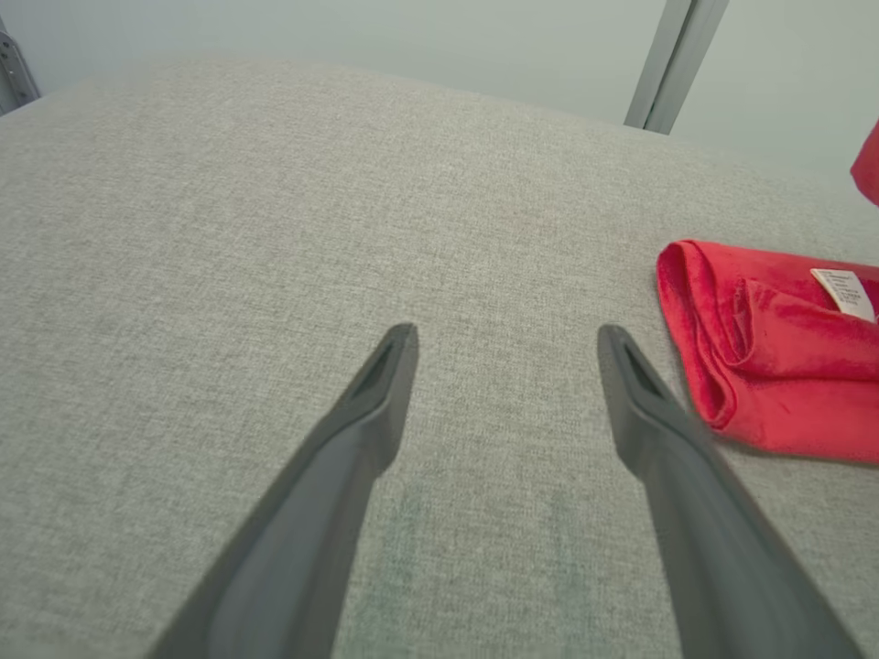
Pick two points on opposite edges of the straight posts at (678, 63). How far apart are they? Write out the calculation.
Real size ≈ 7.4 cm
Edges: (649, 51), (696, 71)
Size in pixels = √((696 - 649)² + (71 - 51)²) = 51 px
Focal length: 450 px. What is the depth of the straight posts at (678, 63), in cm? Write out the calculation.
Depth = focal length × real size / size in pixels = 450 × 7.4 / 51 = 65.3 cm
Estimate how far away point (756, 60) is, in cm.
61.2
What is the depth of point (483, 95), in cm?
37.9
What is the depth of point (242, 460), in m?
0.139
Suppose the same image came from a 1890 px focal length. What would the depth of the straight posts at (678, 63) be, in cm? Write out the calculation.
Depth = focal length × real size / size in pixels = 1890 × 7.4 / 51 = 274.2 cm
